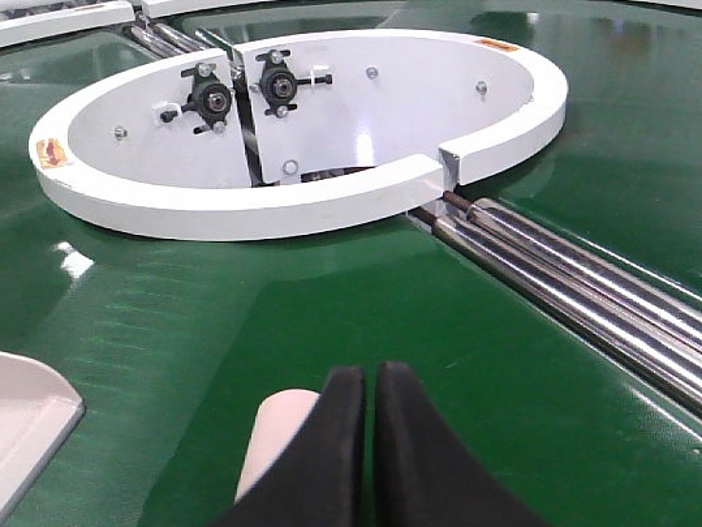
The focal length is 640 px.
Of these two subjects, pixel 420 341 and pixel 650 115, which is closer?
pixel 420 341

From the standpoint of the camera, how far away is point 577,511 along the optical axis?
12.91 inches

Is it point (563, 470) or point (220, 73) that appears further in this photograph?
point (220, 73)

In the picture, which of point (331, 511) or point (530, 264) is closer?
point (331, 511)

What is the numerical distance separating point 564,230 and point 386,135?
1.906 ft

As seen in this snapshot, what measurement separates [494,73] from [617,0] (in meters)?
0.593

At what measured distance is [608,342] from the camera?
439mm

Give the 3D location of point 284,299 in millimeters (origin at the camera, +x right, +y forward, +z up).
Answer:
(-51, 500, -28)

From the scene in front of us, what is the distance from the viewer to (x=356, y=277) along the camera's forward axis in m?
0.519

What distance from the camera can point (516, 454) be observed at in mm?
361

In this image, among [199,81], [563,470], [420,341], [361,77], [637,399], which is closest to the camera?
[563,470]

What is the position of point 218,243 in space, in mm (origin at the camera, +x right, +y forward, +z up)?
(-118, 575, 18)

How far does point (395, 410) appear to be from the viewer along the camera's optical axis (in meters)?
0.097

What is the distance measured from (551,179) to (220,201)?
33.1 centimetres

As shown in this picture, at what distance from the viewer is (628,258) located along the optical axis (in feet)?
1.711

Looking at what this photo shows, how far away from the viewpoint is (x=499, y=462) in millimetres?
358

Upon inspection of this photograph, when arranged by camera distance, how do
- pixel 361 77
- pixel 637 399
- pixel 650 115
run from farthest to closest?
1. pixel 361 77
2. pixel 650 115
3. pixel 637 399

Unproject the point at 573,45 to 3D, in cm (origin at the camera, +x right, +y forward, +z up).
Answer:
(37.3, 107.2, 36.6)

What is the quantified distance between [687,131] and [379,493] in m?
0.752

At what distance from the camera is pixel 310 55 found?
1.058 metres

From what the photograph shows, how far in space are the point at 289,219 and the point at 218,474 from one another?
0.822 feet

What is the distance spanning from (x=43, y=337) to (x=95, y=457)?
0.457 feet

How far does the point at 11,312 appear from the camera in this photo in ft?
1.696
